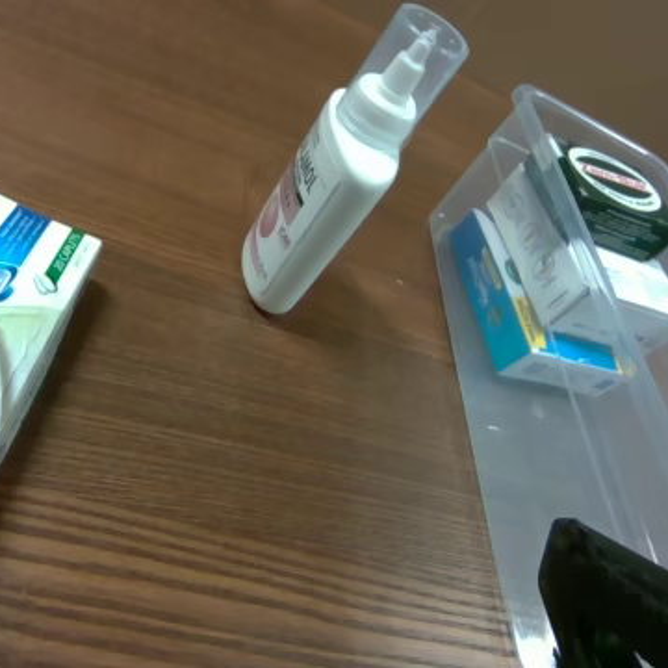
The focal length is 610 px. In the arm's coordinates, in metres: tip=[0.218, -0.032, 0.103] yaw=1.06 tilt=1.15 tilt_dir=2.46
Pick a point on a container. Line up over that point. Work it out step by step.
Container: pixel (648, 457)
Spot straight below the gripper: below the image
Gap right in the image: about 0.167 m
Gap up in the image: about 0.067 m
Image right, in the arm's axes = (cos(yaw), sin(yaw)) = (cos(1.06), sin(1.06)) = (0.489, 0.872)
Image up, in the arm's axes = (-sin(yaw), cos(yaw)) = (-0.872, 0.489)
Move = gap right * image right + gap up * image up = 0.167 * (0.489, 0.872) + 0.067 * (-0.872, 0.489) = (0.023, 0.178) m
Target = tip + move = (0.218, -0.032) + (0.023, 0.178) = (0.241, 0.146) m
Distance to move = sqrt(0.023^2 + 0.178^2) = 0.179 m
Lined up before moving (within 0.02 m)? 0.179 >= 0.02, so no
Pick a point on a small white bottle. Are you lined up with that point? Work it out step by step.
Small white bottle: pixel (338, 177)
Spot straight below the gripper: below the image
Gap right in the image: about 0.047 m
Gap up in the image: about 0.161 m
Image right, in the arm's axes = (cos(yaw), sin(yaw)) = (cos(1.06), sin(1.06)) = (0.489, 0.872)
Image up, in the arm's axes = (-sin(yaw), cos(yaw)) = (-0.872, 0.489)
Move = gap right * image right + gap up * image up = 0.047 * (0.489, 0.872) + 0.161 * (-0.872, 0.489) = (-0.117, 0.120) m
Target = tip + move = (0.218, -0.032) + (-0.117, 0.120) = (0.101, 0.088) m
Distance to move = sqrt((-0.117)^2 + 0.120^2) = 0.168 m
Lined up (within 0.02 m)? 0.168 >= 0.02, so no
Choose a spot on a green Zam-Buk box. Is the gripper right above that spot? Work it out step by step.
Green Zam-Buk box: pixel (631, 221)
Spot straight below the gripper: below the image
Gap right in the image: about 0.225 m
Gap up in the image: about 0.211 m
Image right, in the arm's axes = (cos(yaw), sin(yaw)) = (cos(1.06), sin(1.06)) = (0.489, 0.872)
Image up, in the arm's axes = (-sin(yaw), cos(yaw)) = (-0.872, 0.489)
Move = gap right * image right + gap up * image up = 0.225 * (0.489, 0.872) + 0.211 * (-0.872, 0.489) = (-0.074, 0.299) m
Target = tip + move = (0.218, -0.032) + (-0.074, 0.299) = (0.144, 0.267) m
Distance to move = sqrt((-0.074)^2 + 0.299^2) = 0.308 m
Lined up (within 0.02 m)? 0.308 >= 0.02, so no
